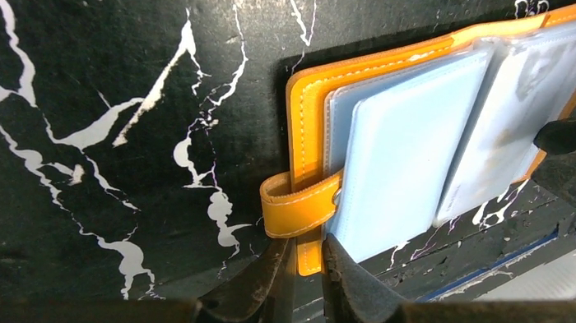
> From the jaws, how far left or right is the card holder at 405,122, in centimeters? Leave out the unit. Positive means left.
-3.4
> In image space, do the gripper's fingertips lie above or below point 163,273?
above
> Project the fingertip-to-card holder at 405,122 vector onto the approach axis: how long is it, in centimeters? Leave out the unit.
1.4
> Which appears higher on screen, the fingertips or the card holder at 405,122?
the card holder at 405,122
